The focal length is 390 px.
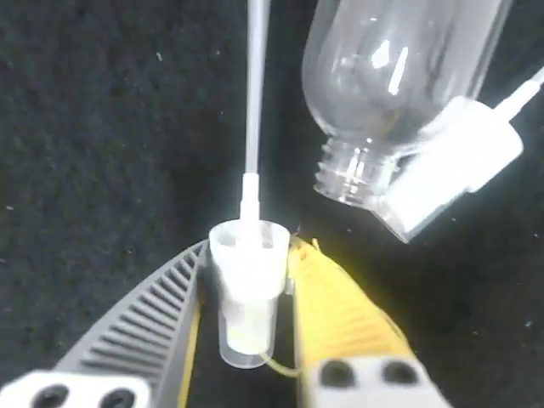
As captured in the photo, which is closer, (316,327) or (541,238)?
(316,327)

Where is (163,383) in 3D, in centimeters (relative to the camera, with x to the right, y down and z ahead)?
(-2.0, 3.8, 7.9)

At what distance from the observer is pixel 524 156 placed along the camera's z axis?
132mm

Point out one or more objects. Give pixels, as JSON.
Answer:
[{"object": "clear bottle", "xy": [399, 68]}]

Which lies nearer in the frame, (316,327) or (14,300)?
(316,327)

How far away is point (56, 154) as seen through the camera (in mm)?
119

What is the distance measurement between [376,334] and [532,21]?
11.1 cm

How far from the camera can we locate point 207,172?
12.4cm

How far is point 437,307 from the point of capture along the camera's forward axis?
0.464 feet

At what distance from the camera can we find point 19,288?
0.419ft

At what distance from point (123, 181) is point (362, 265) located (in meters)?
0.09

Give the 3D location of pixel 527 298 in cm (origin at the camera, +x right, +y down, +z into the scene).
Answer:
(9.8, 3.6, 14.2)

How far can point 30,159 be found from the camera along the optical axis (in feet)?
0.39

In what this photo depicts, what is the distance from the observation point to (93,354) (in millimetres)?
84

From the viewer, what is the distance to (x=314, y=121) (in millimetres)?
124

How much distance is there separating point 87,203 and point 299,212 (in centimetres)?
6.8

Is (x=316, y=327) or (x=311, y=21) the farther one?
(x=311, y=21)
